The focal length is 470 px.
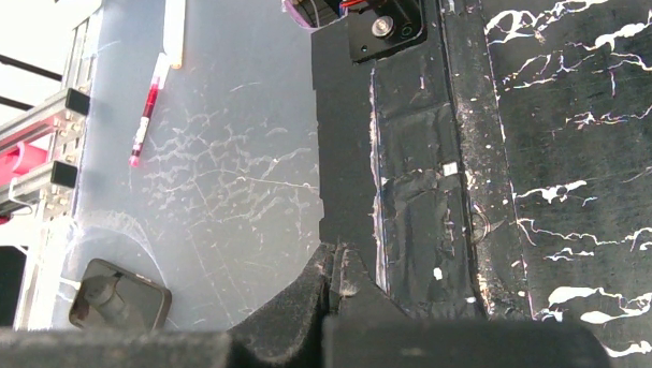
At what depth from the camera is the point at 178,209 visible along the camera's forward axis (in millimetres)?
489

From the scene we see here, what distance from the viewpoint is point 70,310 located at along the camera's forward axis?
1.736 ft

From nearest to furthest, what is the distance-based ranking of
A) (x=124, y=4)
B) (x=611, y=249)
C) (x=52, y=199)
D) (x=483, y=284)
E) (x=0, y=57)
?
(x=611, y=249) → (x=483, y=284) → (x=52, y=199) → (x=124, y=4) → (x=0, y=57)

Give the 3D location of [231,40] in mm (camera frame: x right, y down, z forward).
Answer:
(-102, -157, 523)

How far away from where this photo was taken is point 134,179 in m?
0.552

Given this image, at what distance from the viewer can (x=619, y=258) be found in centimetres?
25.2

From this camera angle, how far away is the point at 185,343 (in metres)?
0.034

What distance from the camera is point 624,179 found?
10.35 inches

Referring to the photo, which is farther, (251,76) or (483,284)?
(251,76)

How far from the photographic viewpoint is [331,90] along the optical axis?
41.6cm

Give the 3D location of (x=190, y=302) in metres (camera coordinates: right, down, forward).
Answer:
(-0.125, 0.110, 0.439)

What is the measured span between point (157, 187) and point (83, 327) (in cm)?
16.9

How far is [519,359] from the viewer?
1.24 inches

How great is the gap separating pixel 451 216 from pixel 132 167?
398 millimetres

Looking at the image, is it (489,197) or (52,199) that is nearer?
(489,197)

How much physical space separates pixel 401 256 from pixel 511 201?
86 millimetres

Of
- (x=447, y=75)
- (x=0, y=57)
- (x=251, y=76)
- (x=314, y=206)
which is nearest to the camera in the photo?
(x=447, y=75)

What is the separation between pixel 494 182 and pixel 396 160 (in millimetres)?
79

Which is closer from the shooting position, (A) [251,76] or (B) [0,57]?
(A) [251,76]

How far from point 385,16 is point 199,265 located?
282 millimetres

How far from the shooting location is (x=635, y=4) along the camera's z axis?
28.9 centimetres

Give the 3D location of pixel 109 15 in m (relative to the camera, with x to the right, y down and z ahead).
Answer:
(-0.315, -0.245, 0.708)

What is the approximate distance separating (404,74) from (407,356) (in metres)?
0.367
